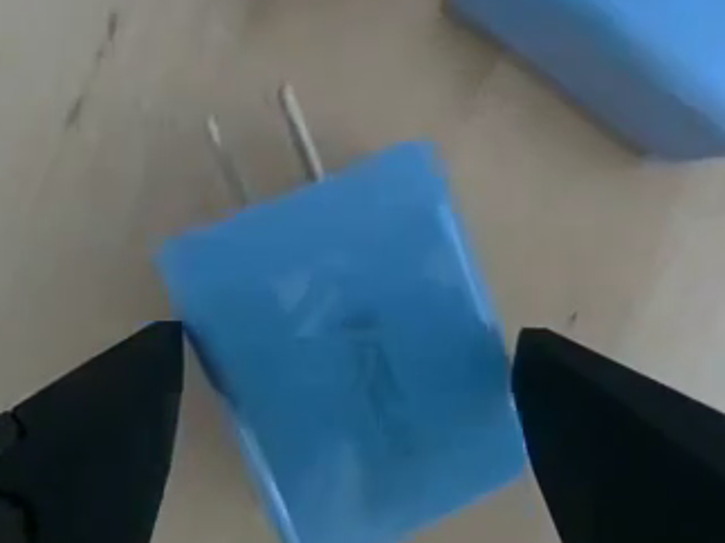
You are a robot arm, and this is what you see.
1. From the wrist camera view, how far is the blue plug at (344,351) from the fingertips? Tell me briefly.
The separation between the fingertips and the blue plug at (344,351) measures 0.8 centimetres.
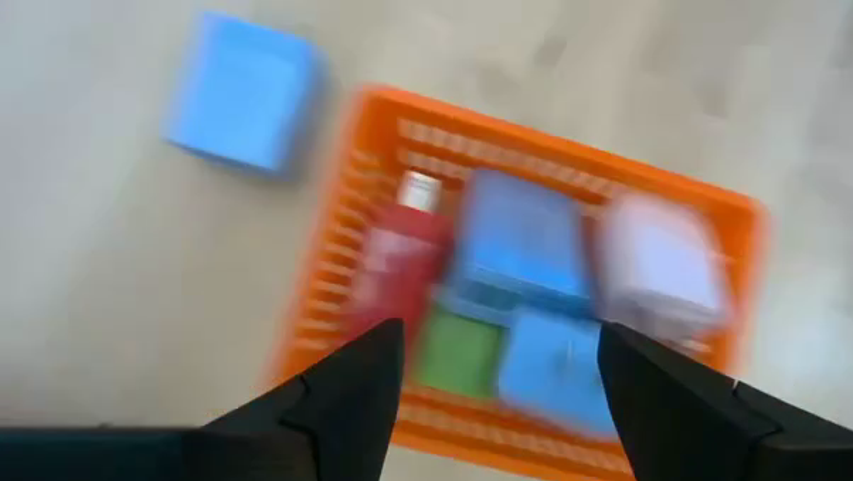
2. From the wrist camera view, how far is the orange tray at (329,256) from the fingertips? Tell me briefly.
The separation between the fingertips and the orange tray at (329,256) measures 7.6 centimetres.
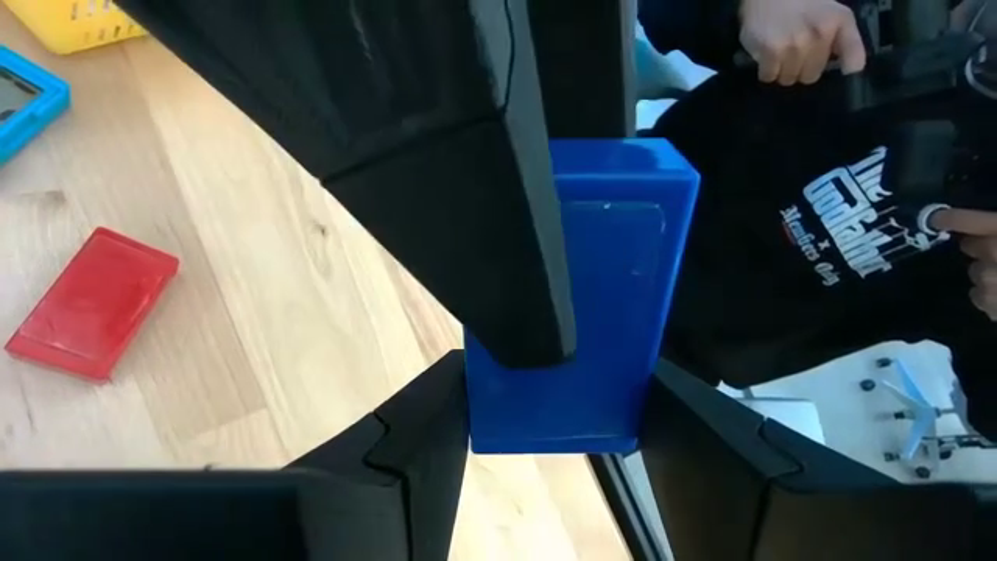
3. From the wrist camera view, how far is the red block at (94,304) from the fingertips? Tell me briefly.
The separation between the fingertips and the red block at (94,304) measures 21.1 centimetres.
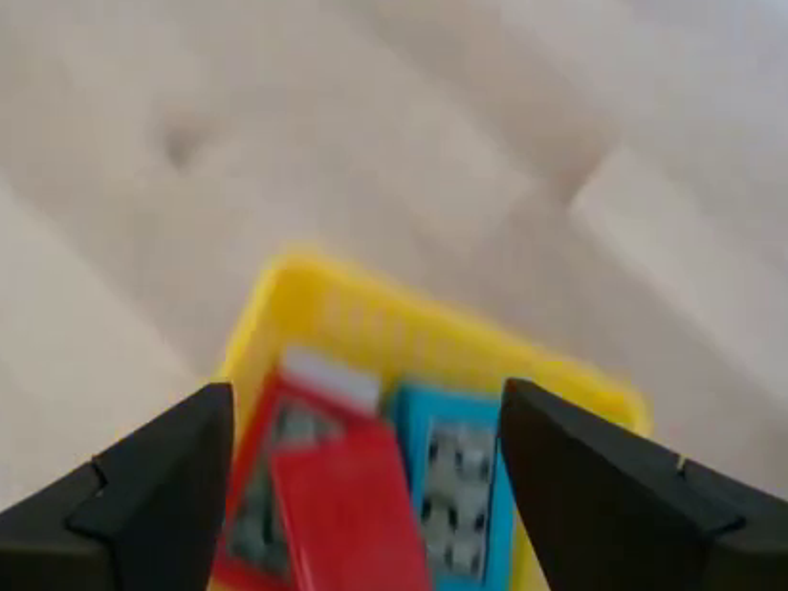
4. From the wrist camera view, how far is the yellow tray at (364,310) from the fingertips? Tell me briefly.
The separation between the fingertips and the yellow tray at (364,310) measures 6.8 centimetres.
